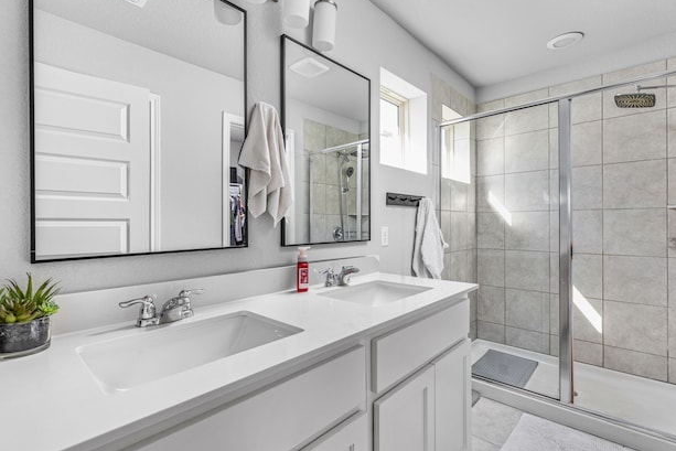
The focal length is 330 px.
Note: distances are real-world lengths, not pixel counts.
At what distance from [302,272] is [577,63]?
277 centimetres

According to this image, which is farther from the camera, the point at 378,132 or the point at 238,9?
the point at 378,132

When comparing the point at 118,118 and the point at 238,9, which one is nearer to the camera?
the point at 118,118

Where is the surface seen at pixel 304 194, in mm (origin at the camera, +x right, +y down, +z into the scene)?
(-149, -138, 1493)

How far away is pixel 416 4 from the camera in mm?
1927

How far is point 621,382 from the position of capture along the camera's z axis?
2.28m

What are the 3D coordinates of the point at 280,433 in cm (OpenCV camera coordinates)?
(-12, 42, 67)

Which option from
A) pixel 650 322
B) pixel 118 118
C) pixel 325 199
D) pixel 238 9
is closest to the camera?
pixel 118 118

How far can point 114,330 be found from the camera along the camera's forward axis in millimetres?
878

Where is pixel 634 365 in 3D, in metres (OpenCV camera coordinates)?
(2.06, 0.98, 2.33)

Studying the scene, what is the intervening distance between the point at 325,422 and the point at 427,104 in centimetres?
219

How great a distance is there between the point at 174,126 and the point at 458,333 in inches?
52.2

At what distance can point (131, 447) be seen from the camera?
49 centimetres

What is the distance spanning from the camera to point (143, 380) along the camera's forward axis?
2.66 feet

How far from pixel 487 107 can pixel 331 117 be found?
2066 mm

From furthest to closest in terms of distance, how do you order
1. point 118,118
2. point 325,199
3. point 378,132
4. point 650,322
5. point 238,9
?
point 650,322, point 378,132, point 325,199, point 238,9, point 118,118

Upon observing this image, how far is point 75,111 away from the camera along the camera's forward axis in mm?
872

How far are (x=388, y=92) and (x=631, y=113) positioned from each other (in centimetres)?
169

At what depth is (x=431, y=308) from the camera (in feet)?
3.94

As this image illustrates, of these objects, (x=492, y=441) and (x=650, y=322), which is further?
(x=650, y=322)

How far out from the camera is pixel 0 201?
30.6 inches

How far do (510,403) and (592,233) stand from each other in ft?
4.52

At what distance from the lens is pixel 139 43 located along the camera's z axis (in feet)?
3.28
